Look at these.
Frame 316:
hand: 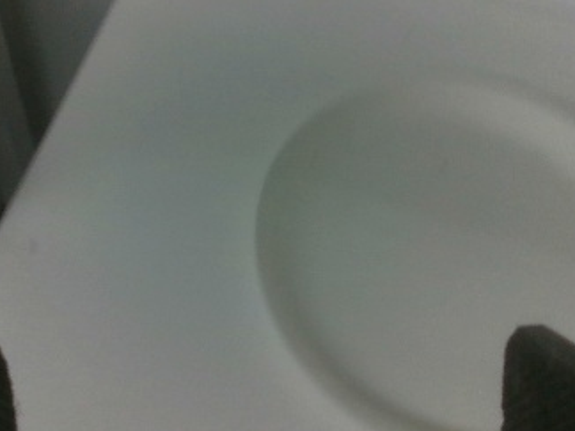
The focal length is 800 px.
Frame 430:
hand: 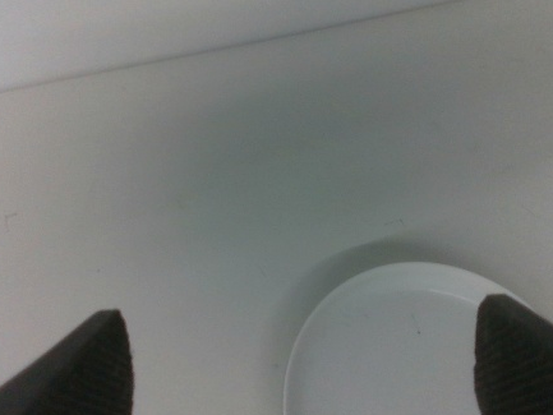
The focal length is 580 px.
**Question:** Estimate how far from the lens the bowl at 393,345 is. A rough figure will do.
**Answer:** about 38 cm

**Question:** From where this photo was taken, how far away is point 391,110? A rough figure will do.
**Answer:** about 51 cm

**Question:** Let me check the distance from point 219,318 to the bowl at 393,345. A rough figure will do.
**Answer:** about 12 cm

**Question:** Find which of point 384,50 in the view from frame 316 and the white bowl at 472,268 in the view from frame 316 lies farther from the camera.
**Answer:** point 384,50 in the view from frame 316

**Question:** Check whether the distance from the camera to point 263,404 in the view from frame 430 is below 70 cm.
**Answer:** yep

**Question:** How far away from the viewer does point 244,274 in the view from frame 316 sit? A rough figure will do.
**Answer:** about 35 cm

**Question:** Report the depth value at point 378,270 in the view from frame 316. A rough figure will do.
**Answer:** about 35 cm

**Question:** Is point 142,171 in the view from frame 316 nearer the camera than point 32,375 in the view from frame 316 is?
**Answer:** nope

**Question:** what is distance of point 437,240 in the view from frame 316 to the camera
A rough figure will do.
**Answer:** about 37 cm

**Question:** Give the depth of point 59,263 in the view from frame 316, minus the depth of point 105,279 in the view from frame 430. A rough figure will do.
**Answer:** -6 cm

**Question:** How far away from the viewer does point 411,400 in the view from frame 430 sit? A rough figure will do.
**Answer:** about 36 cm

